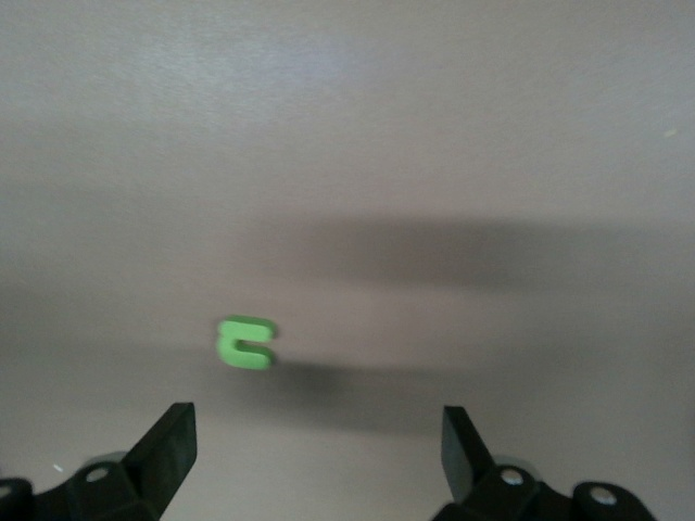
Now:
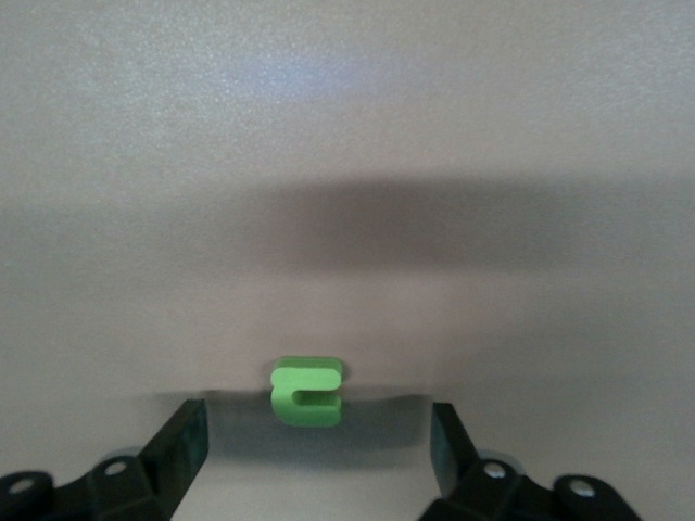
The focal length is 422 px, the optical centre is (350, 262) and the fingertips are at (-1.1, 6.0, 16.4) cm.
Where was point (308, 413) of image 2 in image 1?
[244, 357]
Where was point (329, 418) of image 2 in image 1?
[259, 362]
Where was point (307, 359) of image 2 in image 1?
[248, 318]
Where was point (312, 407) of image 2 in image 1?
[247, 353]
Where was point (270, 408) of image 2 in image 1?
[214, 349]
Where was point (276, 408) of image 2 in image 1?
[219, 350]
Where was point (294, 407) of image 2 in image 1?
[234, 351]
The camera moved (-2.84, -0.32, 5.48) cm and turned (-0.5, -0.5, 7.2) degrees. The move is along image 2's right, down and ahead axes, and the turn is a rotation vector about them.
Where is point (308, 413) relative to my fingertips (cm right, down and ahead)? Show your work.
Match in image 1: (244, 357)
Lens distortion: small
Without the rotation = (244, 357) rotated by (0.5, 0.5, -7.2) degrees = (261, 365)
Shift in y = 365 - 413 = -48 px
Pixels from centre = 365 - 262 = 103 px
Depth = (focal length · move down - pixels from centre · move ahead) / shift = (422 · (-0.32) - 103 · 5.48) / (-48) = (-135.04 - 564.44) / (-48) = -699.48 / (-48) = 14.6 cm
Right of the camera = (x - centre x) · depth / focal length = (308 - 350) · 14.6 / 422 = -1.5 cm
Down from the camera = (y - centre y) · depth / focal length = (413 - 262) · 14.6 / 422 = 5.2 cm
From the fingertips = (right, down, depth) - fingertips = (-1.5, 5.2, 14.6) - (-1.1, 6.0, 16.4) = (-0.4, -0.8, -1.8) cm
Would closing now pinch that exact spot? yes
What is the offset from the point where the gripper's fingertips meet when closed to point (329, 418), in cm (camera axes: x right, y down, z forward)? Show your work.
Match in image 1: (259, 362)
Lens distortion: small
Without the rotation = (259, 362) rotated by (0.5, 0.5, -7.2) degrees = (276, 368)
Shift in x = 276 - 329 = -53 px
Pixels from centre = 276 - 350 = -74 px
Depth = (focal length · move right - pixels from centre · move ahead) / shift = (422 · (-2.84) - (-74) · 5.48) / (-53) = (-1198.48 - (-405.52)) / (-53) = -792.96 / (-53) = 15.0 cm
Right of the camera = (x - centre x) · depth / focal length = (329 - 350) · 15.0 / 422 = -0.7 cm
Down from the camera = (y - centre y) · depth / focal length = (418 - 262) · 15.0 / 422 = 5.5 cm
From the fingertips = (right, down, depth) - fingertips = (-0.7, 5.5, 15.0) - (-1.1, 6.0, 16.4) = (0.4, -0.5, -1.4) cm
Would closing now pinch that exact spot? yes
